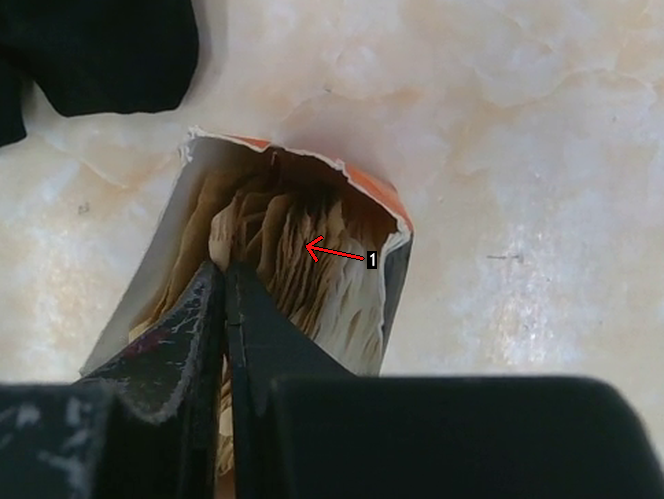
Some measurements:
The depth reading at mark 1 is 149 mm.
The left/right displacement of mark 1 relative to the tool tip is 20 mm to the right.
